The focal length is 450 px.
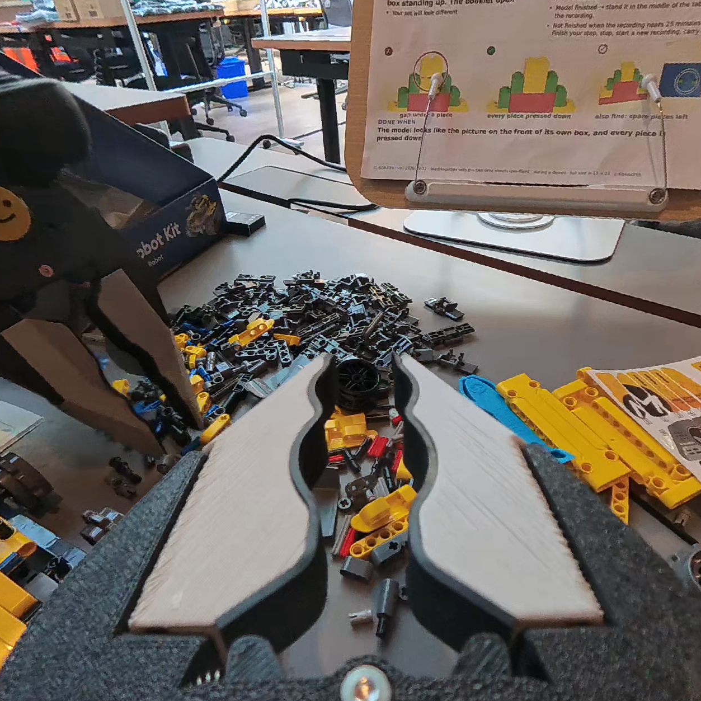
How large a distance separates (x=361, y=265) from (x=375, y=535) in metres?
0.312

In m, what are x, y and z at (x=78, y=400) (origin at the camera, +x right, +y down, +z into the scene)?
(-0.136, 0.027, 0.231)

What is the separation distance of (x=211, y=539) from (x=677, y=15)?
49.4 cm

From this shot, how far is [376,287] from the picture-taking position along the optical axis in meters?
0.414

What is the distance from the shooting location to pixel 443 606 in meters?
0.066

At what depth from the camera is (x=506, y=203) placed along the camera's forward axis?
0.409 meters

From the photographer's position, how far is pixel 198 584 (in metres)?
0.065

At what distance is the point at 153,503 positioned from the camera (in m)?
0.080

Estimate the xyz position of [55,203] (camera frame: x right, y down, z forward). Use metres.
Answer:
(-0.145, -0.070, 0.240)

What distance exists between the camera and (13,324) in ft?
0.725

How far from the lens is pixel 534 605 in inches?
2.37

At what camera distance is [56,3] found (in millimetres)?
2954

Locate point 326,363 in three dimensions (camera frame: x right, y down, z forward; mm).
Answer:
(-7, 5, 128)

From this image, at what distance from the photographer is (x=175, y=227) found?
0.477m
